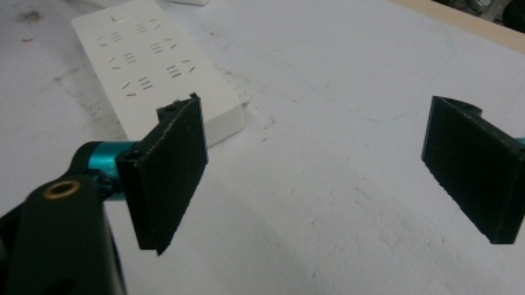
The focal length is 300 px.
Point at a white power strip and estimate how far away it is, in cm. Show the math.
Pixel: (153, 67)
Endpoints: (110, 98), (201, 53)
Size in pixels = √((201 - 110)² + (98 - 53)²) = 102 px
Real size ≈ 8.5 cm
Distance = focal length · real size / size in pixels = 300 · 8.5 / 102 = 25.0 cm
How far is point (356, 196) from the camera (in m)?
0.216
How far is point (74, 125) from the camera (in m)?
0.257
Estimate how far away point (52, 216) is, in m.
0.058
